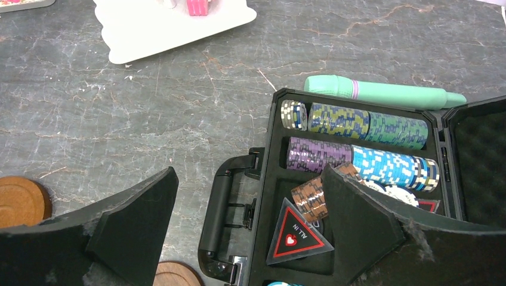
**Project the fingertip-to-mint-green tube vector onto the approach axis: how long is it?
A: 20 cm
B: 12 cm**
A: 20 cm

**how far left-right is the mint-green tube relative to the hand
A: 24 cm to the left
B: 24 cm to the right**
B: 24 cm to the right

